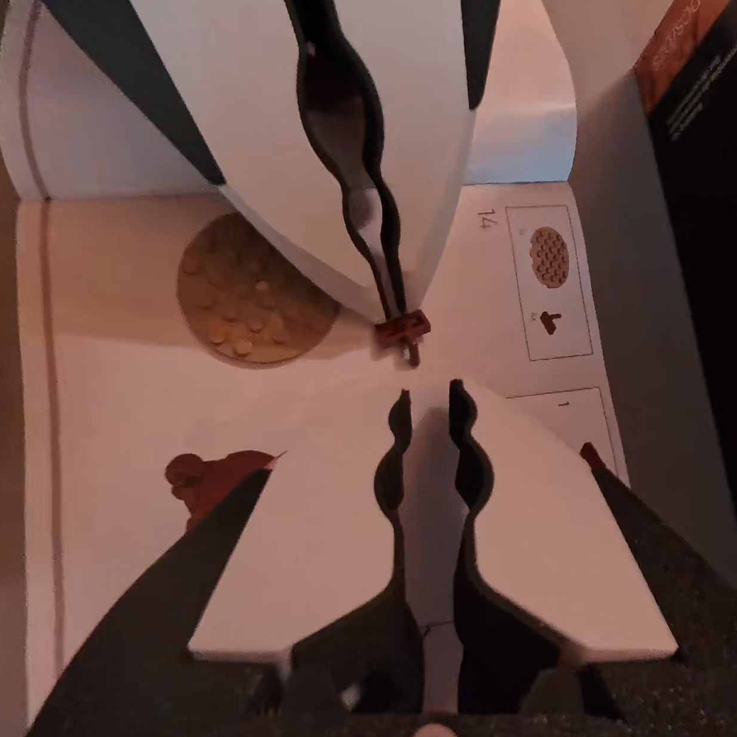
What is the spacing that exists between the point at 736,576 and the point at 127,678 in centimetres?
17.0

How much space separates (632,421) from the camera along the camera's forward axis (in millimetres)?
149

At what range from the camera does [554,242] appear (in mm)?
166

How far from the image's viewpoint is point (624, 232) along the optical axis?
16.9 cm

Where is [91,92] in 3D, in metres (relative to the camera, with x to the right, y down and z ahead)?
(-0.083, -0.083, 0.175)

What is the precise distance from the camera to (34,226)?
0.166 metres

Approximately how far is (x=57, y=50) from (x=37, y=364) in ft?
0.330

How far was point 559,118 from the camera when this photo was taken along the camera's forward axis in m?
0.166

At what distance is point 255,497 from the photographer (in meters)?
0.088

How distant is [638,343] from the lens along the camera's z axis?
157mm

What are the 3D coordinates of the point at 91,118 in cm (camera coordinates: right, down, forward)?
(-8.2, -7.4, 17.2)

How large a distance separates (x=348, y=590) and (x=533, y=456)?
0.150ft

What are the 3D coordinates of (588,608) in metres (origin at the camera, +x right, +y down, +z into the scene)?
(0.032, 0.034, 0.060)

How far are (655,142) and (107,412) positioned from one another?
0.690ft

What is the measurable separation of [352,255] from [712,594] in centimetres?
10.8

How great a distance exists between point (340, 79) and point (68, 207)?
0.095 m

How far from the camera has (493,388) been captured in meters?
0.152

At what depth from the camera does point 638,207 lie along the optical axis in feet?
0.565
